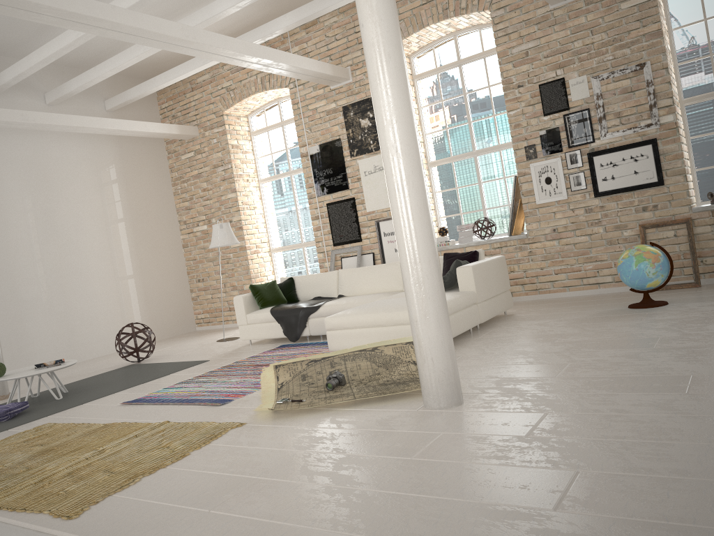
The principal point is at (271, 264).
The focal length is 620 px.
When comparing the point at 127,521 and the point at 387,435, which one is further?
the point at 387,435

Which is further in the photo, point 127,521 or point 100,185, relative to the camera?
point 100,185

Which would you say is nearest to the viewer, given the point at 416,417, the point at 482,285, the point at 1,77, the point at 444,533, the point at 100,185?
the point at 444,533

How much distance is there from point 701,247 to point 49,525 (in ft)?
23.2

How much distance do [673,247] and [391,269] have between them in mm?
3115

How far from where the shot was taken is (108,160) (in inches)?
420

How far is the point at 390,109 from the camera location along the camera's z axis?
12.2 feet

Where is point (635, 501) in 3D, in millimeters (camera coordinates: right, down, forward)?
(1284, 834, 2192)

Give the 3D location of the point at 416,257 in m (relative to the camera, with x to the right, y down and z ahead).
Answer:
(0.87, -0.04, 3.73)

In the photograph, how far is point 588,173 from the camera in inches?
291

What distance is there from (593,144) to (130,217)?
7215 mm

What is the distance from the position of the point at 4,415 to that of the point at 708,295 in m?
6.81

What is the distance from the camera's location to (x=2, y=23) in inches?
326

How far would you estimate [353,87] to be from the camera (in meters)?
9.18

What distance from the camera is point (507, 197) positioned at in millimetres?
8666

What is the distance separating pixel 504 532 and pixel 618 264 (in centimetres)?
485

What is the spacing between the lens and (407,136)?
372 centimetres

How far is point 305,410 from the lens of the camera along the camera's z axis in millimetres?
4284

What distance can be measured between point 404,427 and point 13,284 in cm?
716

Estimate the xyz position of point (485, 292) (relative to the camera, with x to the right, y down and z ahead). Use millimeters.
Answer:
(2218, 282, 6434)

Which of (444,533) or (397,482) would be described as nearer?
(444,533)

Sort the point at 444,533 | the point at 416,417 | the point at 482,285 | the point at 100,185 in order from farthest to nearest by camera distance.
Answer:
the point at 100,185
the point at 482,285
the point at 416,417
the point at 444,533

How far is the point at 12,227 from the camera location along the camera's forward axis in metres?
9.14
